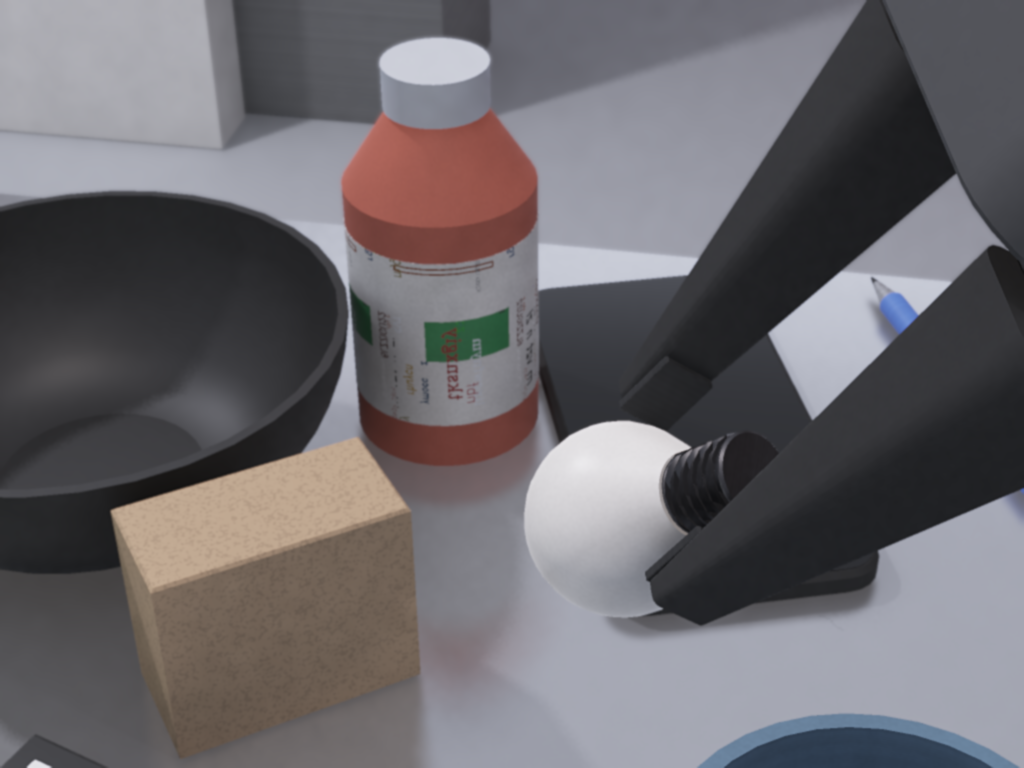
Is the bottle at (442, 263) further back in the scene than the bulb at (628, 507)? Answer yes or no.
Yes.

how far between the bottle at (442, 263) and the bulb at (628, 507)
Round it.
0.17 m.

How far off is the point at (69, 385) from the box at (270, 593)? Round it.
0.16 m.

